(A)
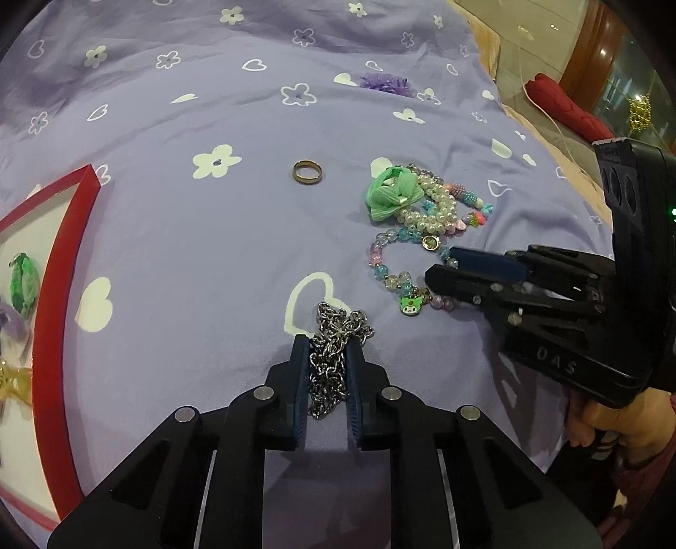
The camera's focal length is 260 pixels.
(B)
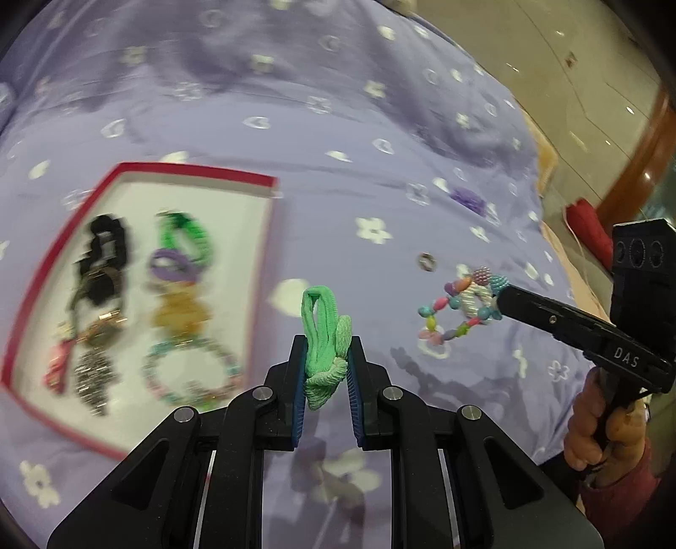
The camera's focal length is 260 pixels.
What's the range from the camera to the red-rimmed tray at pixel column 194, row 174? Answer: around 26.2 centimeters
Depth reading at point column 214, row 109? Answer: around 33.1 centimeters
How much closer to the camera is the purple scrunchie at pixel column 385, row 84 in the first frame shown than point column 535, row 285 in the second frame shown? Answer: 10.3 centimeters
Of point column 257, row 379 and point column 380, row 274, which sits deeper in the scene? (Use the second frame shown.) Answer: point column 380, row 274
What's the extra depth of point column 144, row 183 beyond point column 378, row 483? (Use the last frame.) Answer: around 12.4 centimeters
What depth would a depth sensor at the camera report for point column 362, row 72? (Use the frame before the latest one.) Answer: around 34.9 centimeters
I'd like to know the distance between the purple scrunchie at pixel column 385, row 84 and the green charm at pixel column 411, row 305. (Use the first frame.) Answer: around 32.4 centimeters
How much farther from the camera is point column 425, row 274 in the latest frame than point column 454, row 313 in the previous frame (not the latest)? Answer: 15.7 centimeters
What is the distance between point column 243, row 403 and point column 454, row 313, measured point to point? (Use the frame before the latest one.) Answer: around 12.2 centimeters
